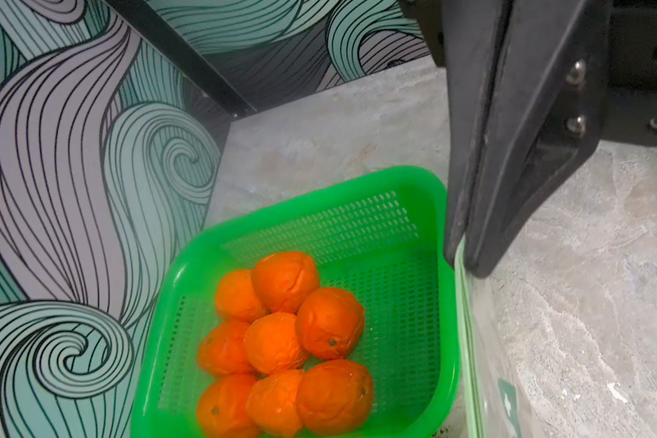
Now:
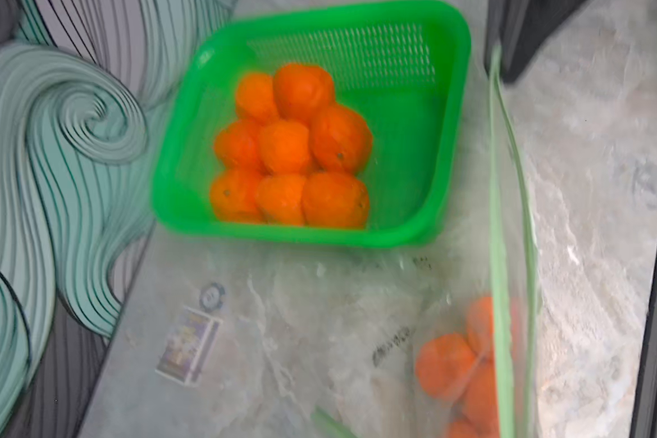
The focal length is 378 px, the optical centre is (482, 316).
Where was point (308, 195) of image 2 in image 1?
[303, 397]
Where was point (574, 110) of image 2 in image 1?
[571, 230]
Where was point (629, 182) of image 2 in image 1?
[656, 295]
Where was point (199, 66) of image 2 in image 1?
[174, 283]
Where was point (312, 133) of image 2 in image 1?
[299, 324]
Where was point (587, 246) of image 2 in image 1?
[630, 378]
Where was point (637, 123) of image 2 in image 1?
[644, 229]
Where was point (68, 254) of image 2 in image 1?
out of view
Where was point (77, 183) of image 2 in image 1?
[58, 430]
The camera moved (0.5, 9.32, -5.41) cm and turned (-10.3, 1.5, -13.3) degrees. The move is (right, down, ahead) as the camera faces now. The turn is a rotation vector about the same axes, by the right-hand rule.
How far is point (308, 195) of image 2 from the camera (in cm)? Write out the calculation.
Same point in image 1: (303, 397)
Lens distortion: small, but non-square pixels can throw off triangulation
Estimated depth ≈ 42.9 cm
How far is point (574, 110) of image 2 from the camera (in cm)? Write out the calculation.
Same point in image 1: (571, 230)
Lens distortion: small, but non-square pixels can throw off triangulation
Estimated depth ≈ 45.4 cm
